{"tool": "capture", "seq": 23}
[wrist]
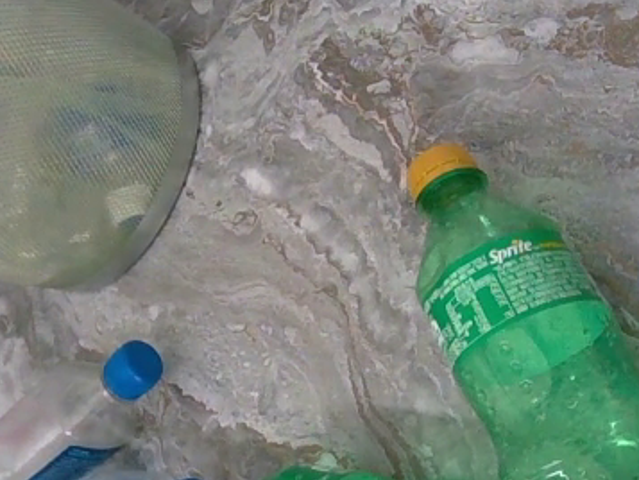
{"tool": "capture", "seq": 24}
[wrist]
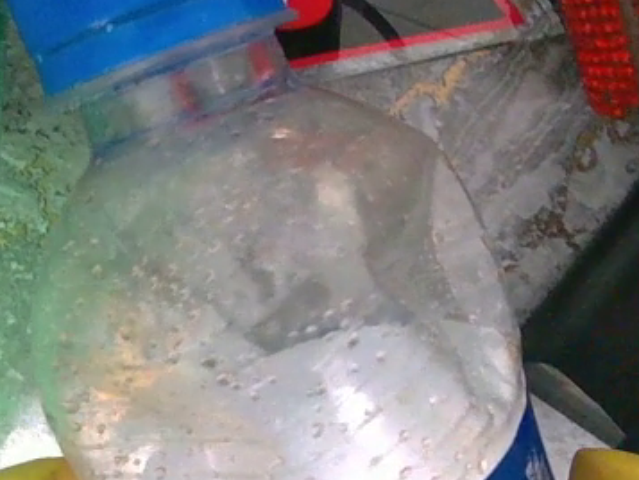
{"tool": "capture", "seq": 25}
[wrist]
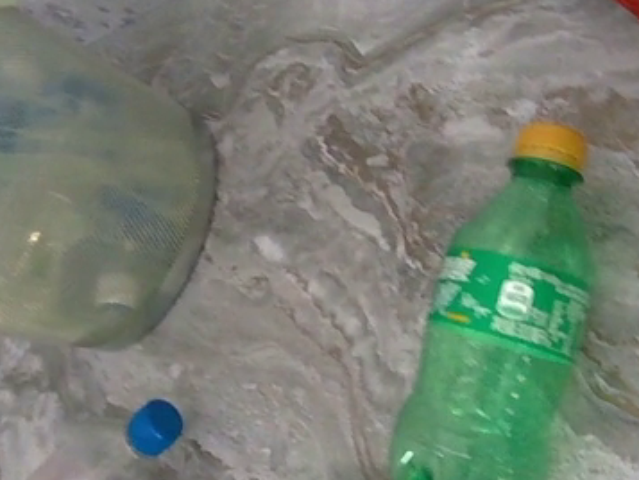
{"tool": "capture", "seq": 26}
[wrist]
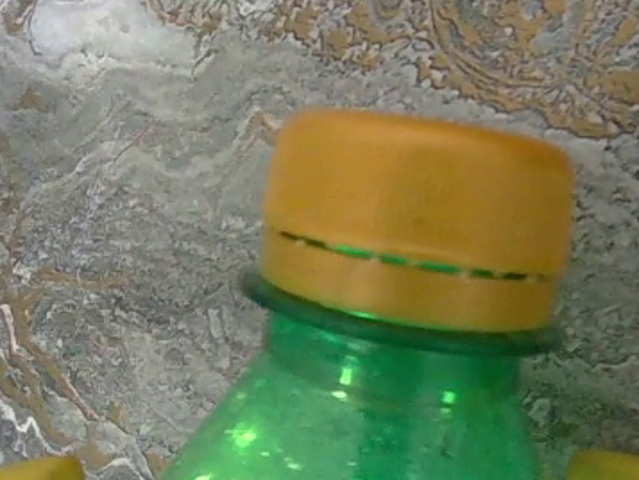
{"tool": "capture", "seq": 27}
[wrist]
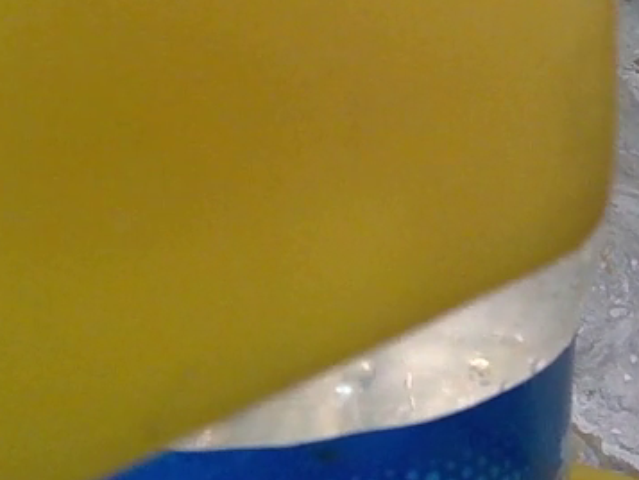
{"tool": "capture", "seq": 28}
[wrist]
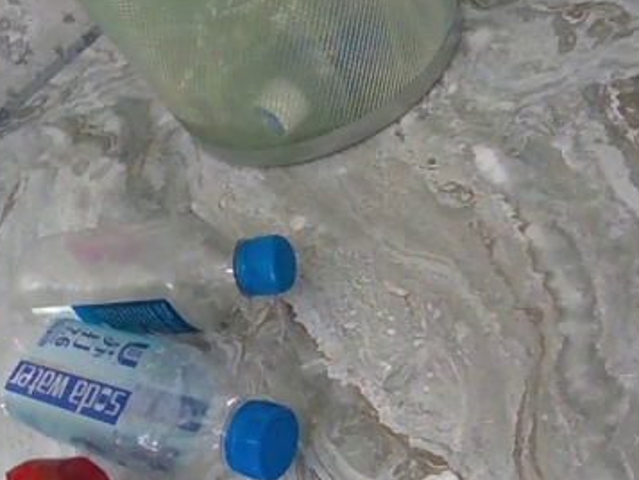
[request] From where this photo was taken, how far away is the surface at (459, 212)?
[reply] around 372 mm
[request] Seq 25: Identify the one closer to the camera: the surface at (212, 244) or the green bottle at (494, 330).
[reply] the green bottle at (494, 330)
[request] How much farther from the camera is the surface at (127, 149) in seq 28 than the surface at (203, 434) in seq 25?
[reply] 76 mm
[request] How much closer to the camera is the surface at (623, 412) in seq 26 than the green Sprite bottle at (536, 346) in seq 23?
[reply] 135 mm
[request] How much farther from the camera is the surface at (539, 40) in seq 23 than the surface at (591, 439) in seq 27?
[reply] 88 mm
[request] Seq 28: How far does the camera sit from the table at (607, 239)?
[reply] around 329 mm
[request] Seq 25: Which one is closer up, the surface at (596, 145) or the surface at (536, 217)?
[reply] the surface at (536, 217)
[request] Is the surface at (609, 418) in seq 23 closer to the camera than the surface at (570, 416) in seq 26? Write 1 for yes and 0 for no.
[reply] 0
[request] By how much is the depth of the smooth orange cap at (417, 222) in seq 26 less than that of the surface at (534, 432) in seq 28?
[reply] 226 mm
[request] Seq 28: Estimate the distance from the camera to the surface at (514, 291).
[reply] around 331 mm
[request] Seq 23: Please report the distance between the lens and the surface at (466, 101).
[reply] around 343 mm
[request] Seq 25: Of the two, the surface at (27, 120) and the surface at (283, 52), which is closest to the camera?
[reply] the surface at (27, 120)
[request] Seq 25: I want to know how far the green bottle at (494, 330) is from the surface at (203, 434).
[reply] around 254 mm
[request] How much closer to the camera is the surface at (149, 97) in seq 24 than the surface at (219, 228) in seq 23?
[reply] 363 mm
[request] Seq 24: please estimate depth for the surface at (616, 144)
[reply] around 126 mm
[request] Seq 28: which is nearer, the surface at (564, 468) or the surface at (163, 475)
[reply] the surface at (564, 468)
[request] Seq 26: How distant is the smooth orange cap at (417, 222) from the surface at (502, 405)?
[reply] around 25 mm
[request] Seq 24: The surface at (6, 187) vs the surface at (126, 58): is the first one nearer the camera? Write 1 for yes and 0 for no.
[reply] 0
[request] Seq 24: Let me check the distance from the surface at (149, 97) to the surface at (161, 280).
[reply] around 21 mm
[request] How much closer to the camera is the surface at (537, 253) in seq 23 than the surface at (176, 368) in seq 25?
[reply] 250 mm
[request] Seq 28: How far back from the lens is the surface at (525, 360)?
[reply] around 309 mm
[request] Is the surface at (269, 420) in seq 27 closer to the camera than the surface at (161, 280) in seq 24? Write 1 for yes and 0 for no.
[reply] 1
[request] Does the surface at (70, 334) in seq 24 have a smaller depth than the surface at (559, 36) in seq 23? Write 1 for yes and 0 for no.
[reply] 1
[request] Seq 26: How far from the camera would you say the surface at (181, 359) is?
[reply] around 122 mm
